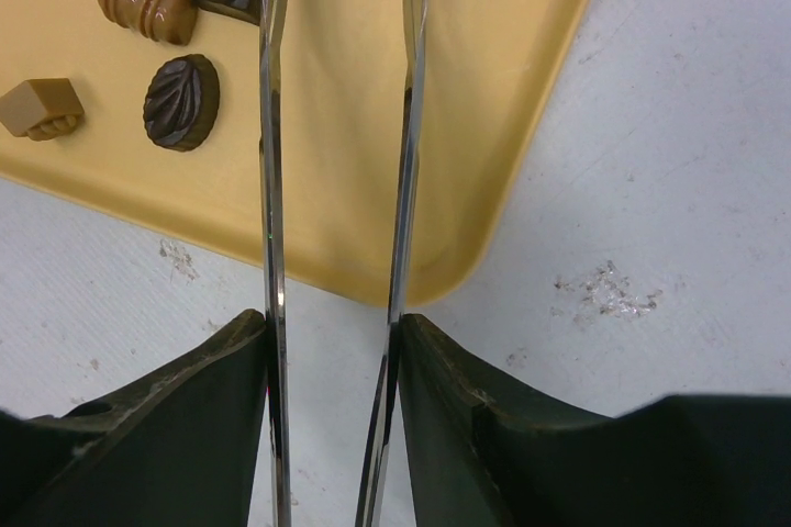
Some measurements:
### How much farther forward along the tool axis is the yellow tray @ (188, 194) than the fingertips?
6.3cm forward.

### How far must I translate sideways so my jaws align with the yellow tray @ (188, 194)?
Estimate: 5.9cm left.

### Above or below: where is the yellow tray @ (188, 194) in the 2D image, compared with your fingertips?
In the 2D image, the yellow tray @ (188, 194) is above the fingertips.

